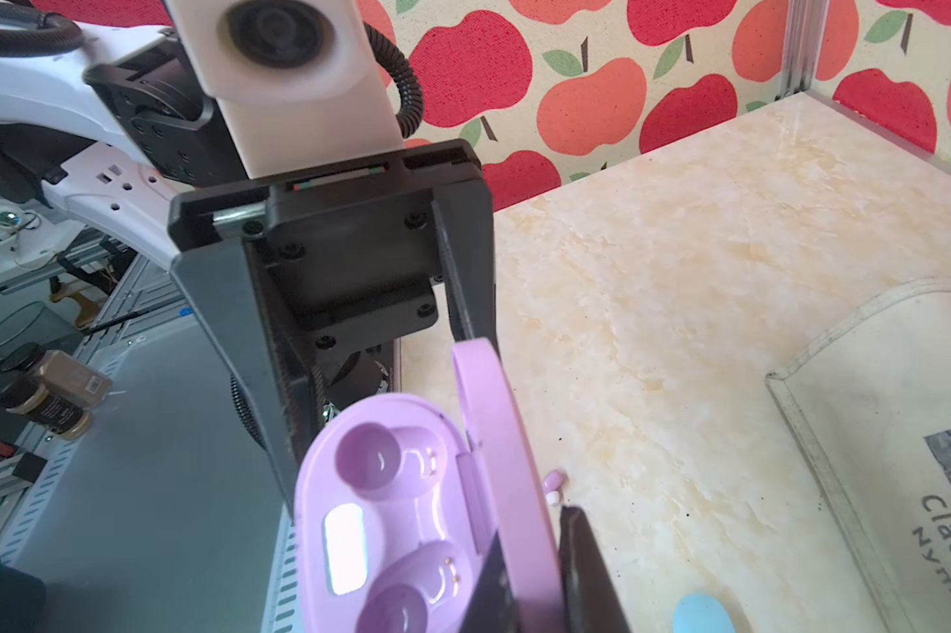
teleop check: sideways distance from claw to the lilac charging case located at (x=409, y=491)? 30 millimeters left
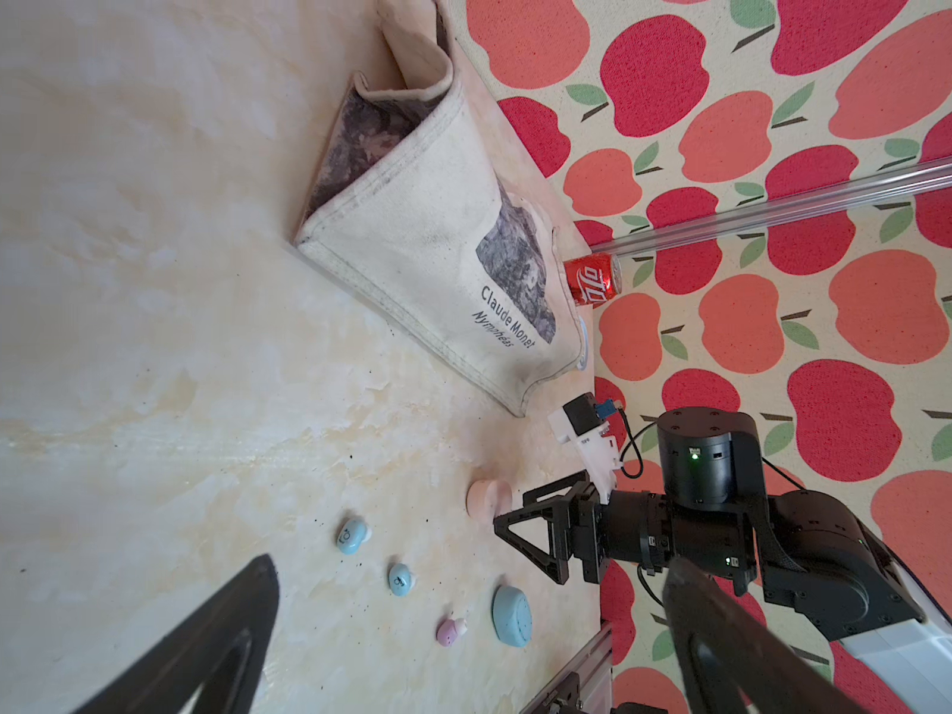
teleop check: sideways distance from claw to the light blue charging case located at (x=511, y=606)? 43 millimeters right
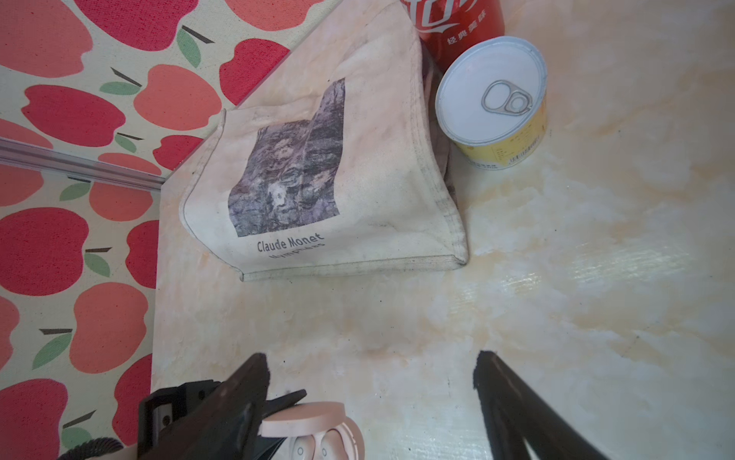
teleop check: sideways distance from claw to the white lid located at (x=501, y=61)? 93 millimeters right
